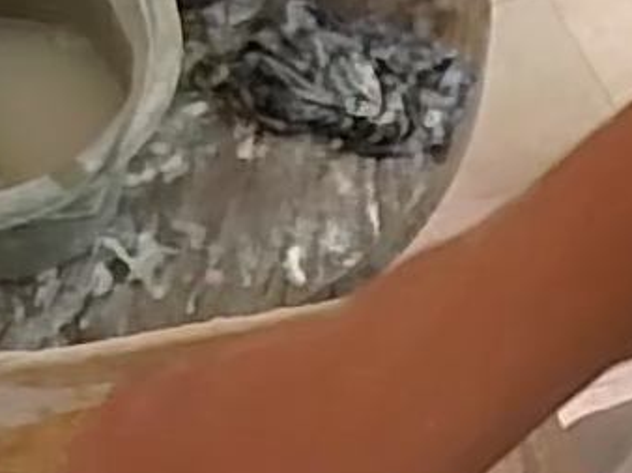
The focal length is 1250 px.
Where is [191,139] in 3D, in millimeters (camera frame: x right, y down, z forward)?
(-85, -66, 860)

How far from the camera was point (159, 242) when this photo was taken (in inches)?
32.16

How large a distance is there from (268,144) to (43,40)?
0.164 metres

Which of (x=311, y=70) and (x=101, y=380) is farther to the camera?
(x=311, y=70)

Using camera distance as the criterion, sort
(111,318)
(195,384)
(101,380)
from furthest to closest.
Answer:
(111,318) → (101,380) → (195,384)

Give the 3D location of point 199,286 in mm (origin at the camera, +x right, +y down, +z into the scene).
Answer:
(-75, 32, 797)

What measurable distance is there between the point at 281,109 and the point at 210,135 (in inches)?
2.04

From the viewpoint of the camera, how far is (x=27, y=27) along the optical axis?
2.758ft

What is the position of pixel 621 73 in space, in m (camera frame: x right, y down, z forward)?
(0.457, -0.242, 1.899)

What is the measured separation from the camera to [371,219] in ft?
2.711

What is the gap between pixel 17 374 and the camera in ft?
1.179

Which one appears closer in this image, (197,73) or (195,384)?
(195,384)

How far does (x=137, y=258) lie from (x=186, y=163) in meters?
0.082

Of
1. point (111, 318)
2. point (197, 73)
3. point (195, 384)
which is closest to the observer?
point (195, 384)

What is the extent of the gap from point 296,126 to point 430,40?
119mm

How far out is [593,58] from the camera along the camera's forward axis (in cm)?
190.1

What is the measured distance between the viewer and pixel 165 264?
80.9 centimetres

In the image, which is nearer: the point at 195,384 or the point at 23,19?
the point at 195,384

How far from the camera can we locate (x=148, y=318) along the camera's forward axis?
0.787 m

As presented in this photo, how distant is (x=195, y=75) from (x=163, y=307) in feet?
0.611

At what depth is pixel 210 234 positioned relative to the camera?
0.814 meters

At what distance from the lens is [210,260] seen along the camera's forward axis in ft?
2.645

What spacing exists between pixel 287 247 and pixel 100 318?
0.128m
